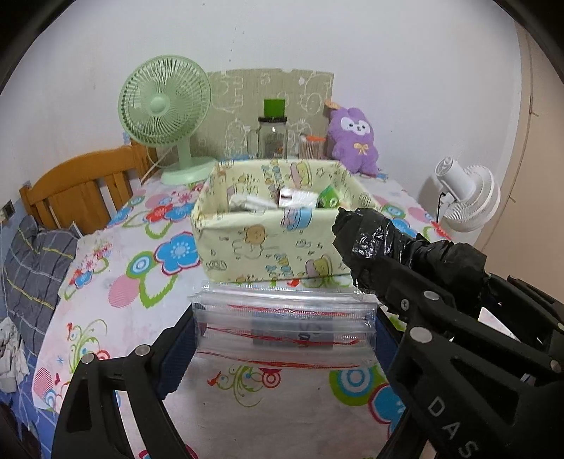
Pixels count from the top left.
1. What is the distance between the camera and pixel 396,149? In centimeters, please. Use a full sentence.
Along the camera's viewing axis, pixel 396,149 is 65.1 cm out.
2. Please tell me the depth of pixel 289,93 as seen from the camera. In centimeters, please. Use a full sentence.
Relative to the camera, pixel 289,93 sits at a depth of 52.0 cm.
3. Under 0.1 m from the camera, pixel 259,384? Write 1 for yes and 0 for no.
0
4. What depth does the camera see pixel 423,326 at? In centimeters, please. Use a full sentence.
The depth of pixel 423,326 is 5.7 cm.
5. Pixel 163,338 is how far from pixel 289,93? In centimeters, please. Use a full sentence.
The Euclidean distance from pixel 289,93 to pixel 163,338 measures 66.3 cm.
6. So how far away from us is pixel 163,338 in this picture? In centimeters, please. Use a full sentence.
The camera is separated from pixel 163,338 by 7.5 cm.
